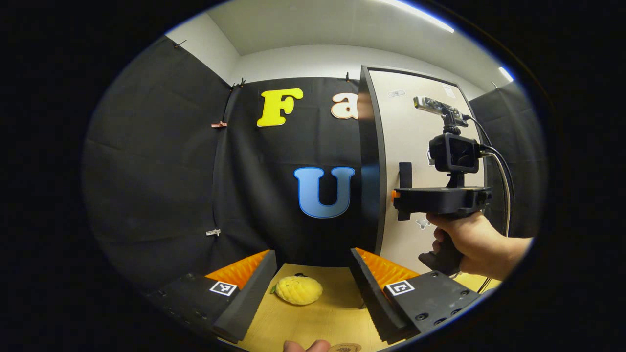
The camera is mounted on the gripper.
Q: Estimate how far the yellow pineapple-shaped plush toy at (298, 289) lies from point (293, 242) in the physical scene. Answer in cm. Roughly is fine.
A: 38
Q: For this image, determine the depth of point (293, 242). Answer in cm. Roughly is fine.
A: 81
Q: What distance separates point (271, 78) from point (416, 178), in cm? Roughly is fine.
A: 116
